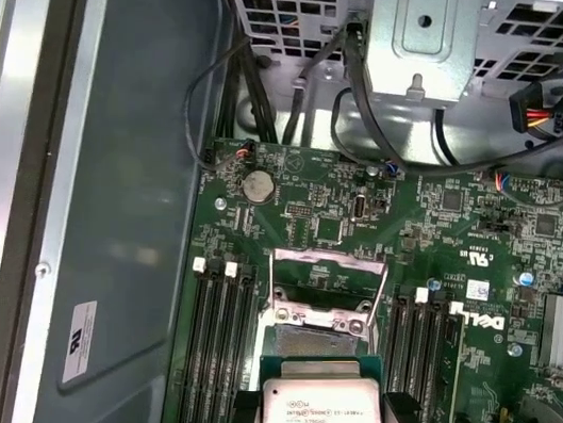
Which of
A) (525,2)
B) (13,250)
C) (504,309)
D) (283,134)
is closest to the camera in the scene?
(13,250)

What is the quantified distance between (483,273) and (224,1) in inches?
9.58

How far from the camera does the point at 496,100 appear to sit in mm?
281

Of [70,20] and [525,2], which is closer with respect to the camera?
[70,20]

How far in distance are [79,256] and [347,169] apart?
0.557 feet

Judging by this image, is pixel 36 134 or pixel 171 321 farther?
pixel 171 321

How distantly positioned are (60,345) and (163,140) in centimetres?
11.2

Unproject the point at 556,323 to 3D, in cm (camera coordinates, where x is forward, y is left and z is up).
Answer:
(24.2, -16.3, -6.6)

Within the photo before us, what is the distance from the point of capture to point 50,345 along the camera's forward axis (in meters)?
0.148

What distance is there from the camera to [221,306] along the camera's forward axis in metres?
0.270

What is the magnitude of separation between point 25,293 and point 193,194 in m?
0.152

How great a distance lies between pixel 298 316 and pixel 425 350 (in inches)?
3.12

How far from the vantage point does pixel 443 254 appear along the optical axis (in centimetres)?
26.0

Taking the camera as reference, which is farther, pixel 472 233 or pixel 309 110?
pixel 309 110

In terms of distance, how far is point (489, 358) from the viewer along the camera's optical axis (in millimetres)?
251

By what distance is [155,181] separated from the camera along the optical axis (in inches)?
8.66

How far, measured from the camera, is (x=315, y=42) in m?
0.264

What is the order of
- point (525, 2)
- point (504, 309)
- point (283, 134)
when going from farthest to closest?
point (283, 134)
point (504, 309)
point (525, 2)

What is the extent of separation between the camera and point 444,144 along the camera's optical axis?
0.269 meters

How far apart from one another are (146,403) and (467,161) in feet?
0.843

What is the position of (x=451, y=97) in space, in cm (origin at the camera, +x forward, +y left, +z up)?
(18.9, -7.7, 5.1)

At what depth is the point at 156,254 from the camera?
9.20 inches

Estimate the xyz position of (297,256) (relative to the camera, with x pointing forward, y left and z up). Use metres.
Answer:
(0.266, -0.010, -0.028)
